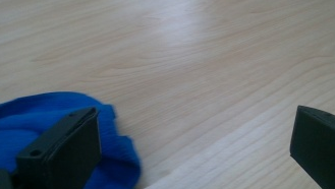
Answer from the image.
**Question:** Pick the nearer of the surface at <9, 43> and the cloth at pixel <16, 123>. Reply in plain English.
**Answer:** The nearer one is the cloth at pixel <16, 123>.

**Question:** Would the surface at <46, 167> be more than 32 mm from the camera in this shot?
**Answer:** yep

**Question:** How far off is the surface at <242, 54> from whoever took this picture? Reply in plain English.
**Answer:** Somewhere near 251 mm.

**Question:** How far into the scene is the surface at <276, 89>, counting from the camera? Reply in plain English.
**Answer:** Close to 221 mm.

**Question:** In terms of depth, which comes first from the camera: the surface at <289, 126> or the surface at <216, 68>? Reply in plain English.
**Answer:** Going with the surface at <289, 126>.

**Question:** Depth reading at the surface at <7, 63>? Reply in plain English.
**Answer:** Close to 238 mm.

